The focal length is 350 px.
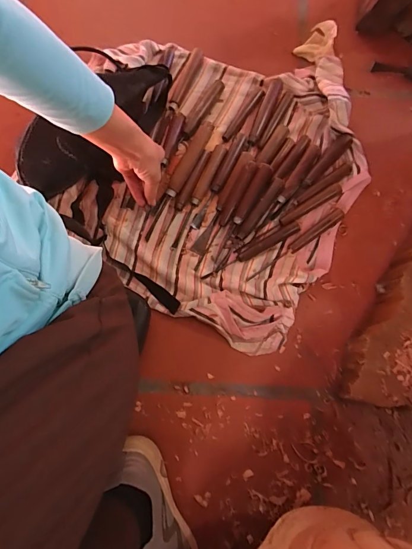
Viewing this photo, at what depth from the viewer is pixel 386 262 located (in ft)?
1.823

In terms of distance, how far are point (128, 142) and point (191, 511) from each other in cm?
48.5

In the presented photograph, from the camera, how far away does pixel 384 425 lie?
1.676 feet

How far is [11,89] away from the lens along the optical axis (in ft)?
0.968

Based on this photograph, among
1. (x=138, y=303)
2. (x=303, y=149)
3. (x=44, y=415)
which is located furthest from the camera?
(x=303, y=149)

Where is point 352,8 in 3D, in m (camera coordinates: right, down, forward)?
(0.281, -0.513, 0.670)

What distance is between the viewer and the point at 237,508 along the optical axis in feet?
1.572

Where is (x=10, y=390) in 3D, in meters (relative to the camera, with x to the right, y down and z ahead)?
(-0.130, 0.078, 0.233)

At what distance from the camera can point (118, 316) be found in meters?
0.328

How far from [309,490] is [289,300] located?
0.877 ft

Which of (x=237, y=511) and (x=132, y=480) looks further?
(x=237, y=511)

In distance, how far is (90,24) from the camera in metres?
0.673

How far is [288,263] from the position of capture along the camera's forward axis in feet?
1.788

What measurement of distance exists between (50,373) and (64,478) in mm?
69

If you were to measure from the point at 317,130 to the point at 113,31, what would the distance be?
439 mm

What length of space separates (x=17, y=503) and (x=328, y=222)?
51.0 centimetres

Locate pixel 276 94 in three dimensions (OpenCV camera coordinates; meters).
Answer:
(0.123, -0.313, 0.607)

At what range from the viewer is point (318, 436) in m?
0.501

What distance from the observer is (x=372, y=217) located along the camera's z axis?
0.575 meters

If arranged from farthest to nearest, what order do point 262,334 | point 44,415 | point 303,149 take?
1. point 303,149
2. point 262,334
3. point 44,415

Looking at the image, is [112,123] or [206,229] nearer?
[112,123]

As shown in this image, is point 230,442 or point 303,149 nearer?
point 230,442

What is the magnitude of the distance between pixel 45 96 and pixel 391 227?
1.720 ft
